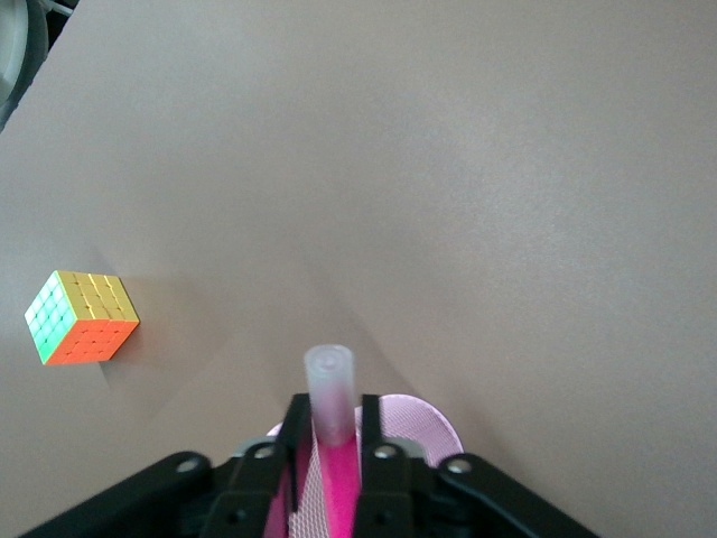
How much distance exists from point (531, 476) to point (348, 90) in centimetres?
28.2

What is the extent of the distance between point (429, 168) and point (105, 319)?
0.997ft

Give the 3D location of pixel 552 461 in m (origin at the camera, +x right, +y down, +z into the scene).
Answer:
(0.104, 0.102, 0.235)

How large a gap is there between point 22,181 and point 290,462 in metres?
0.59

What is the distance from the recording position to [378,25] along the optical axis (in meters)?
0.32

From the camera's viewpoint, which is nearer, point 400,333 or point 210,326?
point 400,333

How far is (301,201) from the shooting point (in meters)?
0.33

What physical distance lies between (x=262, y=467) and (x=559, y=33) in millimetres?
280

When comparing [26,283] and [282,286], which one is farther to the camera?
[26,283]

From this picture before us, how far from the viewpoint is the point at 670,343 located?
216 millimetres

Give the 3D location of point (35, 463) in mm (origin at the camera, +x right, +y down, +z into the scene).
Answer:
(-349, 203, 461)

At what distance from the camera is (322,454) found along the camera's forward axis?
157 millimetres

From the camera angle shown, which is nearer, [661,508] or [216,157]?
[661,508]

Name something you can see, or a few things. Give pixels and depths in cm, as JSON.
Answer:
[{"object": "pale pink cup", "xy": [424, 424], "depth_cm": 25.6}, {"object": "colourful puzzle cube", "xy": [82, 318], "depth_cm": 35.9}, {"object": "pink marker", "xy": [332, 404], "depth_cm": 14.6}]

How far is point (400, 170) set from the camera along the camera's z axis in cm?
29.6

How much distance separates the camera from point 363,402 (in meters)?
0.15

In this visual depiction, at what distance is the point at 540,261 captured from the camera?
24.8 cm

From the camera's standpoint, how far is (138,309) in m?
0.41
